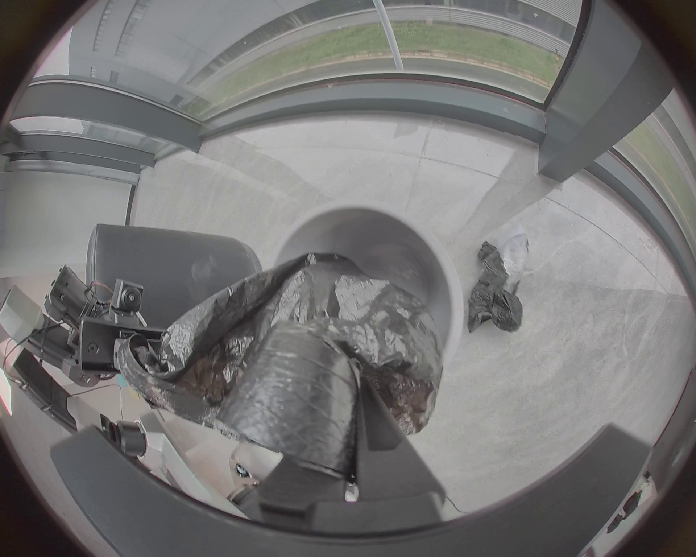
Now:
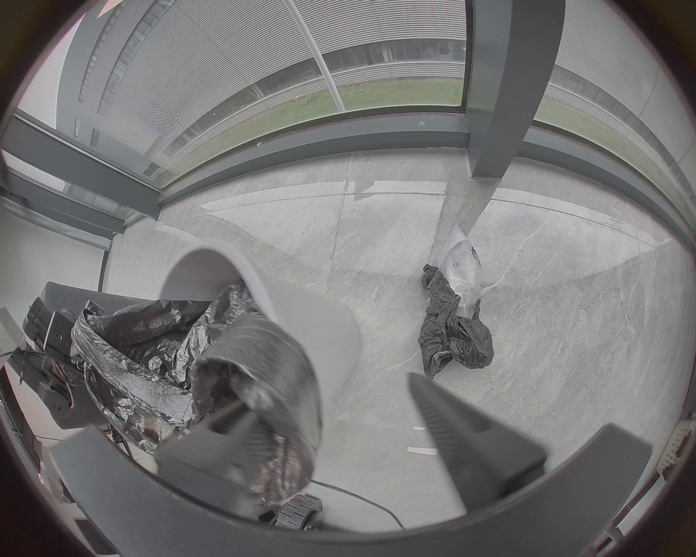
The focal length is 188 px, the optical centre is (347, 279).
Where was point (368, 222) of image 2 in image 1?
[441, 190]
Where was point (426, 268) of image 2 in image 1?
[485, 244]
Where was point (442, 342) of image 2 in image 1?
[486, 306]
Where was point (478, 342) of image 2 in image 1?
[513, 312]
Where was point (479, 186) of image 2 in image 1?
[542, 184]
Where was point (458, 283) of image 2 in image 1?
[510, 265]
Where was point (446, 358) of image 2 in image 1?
[486, 318]
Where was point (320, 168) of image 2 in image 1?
[397, 124]
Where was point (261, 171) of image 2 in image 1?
[328, 114]
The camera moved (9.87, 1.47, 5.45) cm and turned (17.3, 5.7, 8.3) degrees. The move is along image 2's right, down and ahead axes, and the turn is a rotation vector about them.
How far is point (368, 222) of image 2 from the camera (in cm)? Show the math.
Same point in image 1: (441, 190)
Lens distortion: too large to triangulate
Estimated depth ~ 35.8 cm
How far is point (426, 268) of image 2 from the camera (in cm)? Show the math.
Same point in image 1: (485, 244)
Lens distortion: too large to triangulate
Estimated depth ~ 28.0 cm
